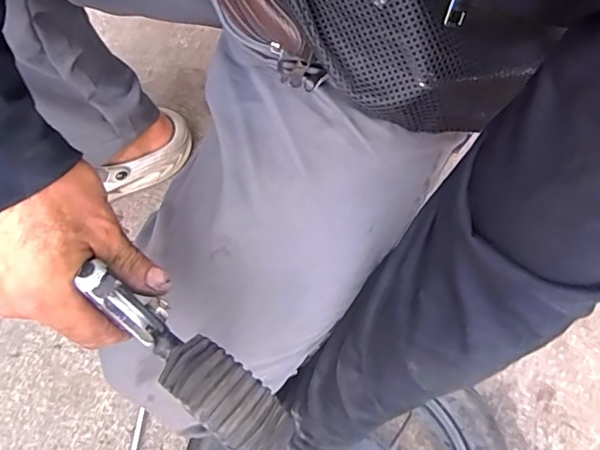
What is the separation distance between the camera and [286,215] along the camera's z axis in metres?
0.374

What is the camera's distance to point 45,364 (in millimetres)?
661

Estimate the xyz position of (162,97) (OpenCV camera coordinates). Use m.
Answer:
(-0.214, -0.198, 0.791)

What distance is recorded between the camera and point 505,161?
253mm

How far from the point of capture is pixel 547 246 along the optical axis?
0.257 m

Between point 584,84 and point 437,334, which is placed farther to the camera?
point 437,334

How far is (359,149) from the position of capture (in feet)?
1.243

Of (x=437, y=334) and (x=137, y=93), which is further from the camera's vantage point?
(x=137, y=93)

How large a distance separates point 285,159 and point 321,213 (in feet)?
0.159

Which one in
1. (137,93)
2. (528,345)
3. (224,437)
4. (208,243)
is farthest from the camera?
(137,93)

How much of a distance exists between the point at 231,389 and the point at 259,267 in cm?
13.6

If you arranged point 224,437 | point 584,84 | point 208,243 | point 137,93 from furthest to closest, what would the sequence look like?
point 137,93, point 208,243, point 224,437, point 584,84

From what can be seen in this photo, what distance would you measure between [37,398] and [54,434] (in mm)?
49

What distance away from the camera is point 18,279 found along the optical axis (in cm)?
24.8

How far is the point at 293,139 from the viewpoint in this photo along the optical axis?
390 millimetres

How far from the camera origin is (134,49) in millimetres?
819

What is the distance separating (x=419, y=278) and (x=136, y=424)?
0.459 metres

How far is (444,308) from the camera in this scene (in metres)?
0.322

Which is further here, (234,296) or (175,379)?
(234,296)

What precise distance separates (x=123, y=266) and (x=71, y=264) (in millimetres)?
36

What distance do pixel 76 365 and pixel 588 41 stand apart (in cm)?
65.4

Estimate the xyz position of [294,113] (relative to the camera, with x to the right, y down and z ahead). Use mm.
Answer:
(-5, -87, 404)

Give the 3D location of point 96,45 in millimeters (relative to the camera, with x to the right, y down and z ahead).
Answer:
(-216, -191, 536)
